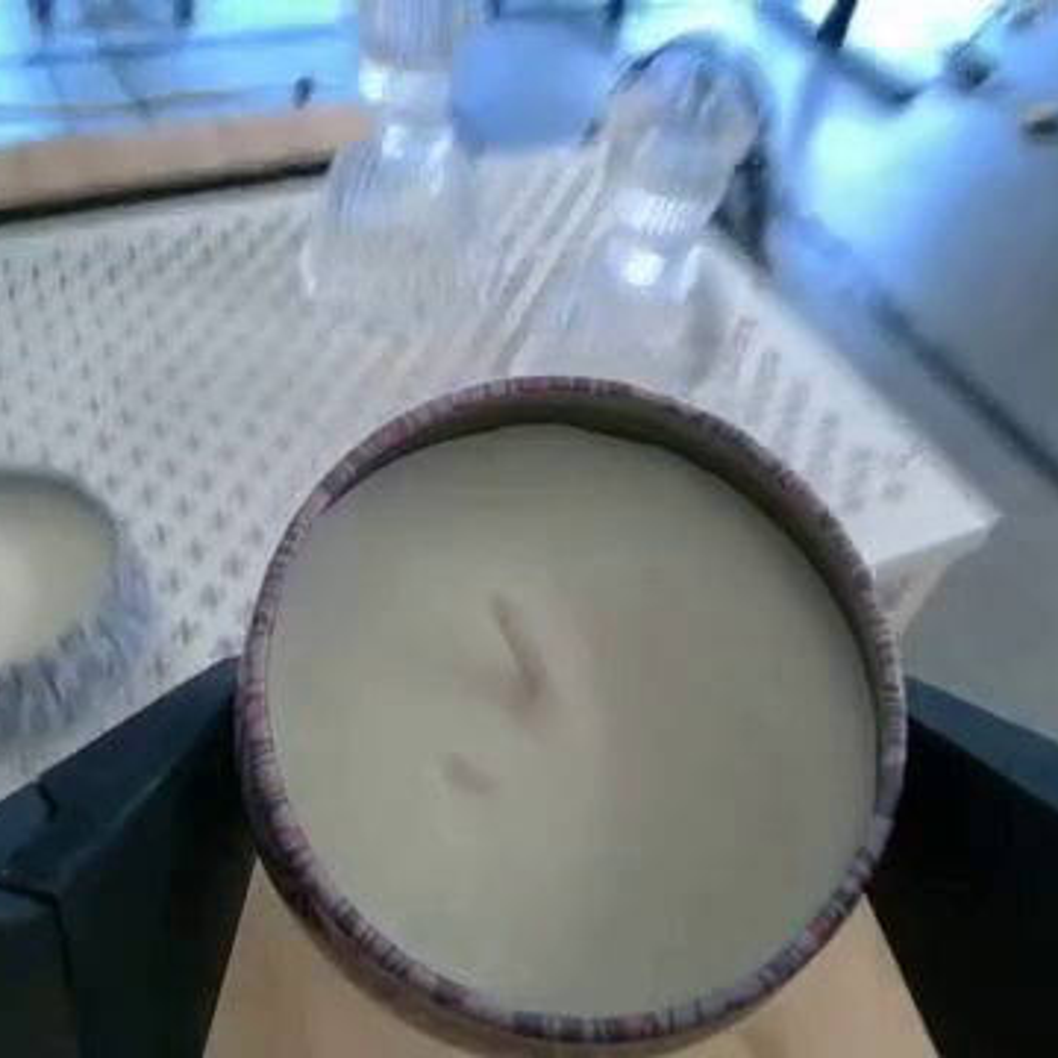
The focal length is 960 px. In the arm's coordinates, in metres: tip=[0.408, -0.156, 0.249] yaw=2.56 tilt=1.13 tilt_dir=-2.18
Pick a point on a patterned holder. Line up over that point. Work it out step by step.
Patterned holder: at (601, 407)
Where the gripper would land: (564, 692)
Offset right in the image ≈ 0.001 m
Offset up in the image ≈ 0.010 m
Image right, in the arm's axes = (cos(yaw), sin(yaw)) = (cos(2.56), sin(2.56)) = (-0.836, 0.549)
Image up, in the arm's axes = (-sin(yaw), cos(yaw)) = (-0.549, -0.836)
Move = offset right · image right + offset up · image up = 0.001 · (-0.836, 0.549) + 0.010 · (-0.549, -0.836) = (-0.006, -0.008) m
Target = tip + move = (0.408, -0.156) + (-0.006, -0.008) = (0.402, -0.164) m
Length of the move = √((-0.006)² + (-0.008)²) = 0.010 m
Lined up to begin with (within 0.02 m)? 0.010 < 0.02, so yes
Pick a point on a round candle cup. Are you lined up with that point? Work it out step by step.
Round candle cup: at (574, 700)
Where the gripper would land: (564, 692)
Offset right in the image ≈ -0.003 m
Offset up in the image ≈ -0.014 m
Image right, in the arm's axes = (cos(yaw), sin(yaw)) = (cos(2.56), sin(2.56)) = (-0.836, 0.549)
Image up, in the arm's axes = (-sin(yaw), cos(yaw)) = (-0.549, -0.836)
Move = offset right · image right + offset up · image up = -0.003 · (-0.836, 0.549) + (-0.014) · (-0.549, -0.836) = (0.010, 0.010) m
Target = tip + move = (0.408, -0.156) + (0.010, 0.010) = (0.418, -0.146) m
Length of the move = √(0.010² + 0.010²) = 0.014 m
Lined up (within 0.02 m)? 0.014 < 0.02, so yes
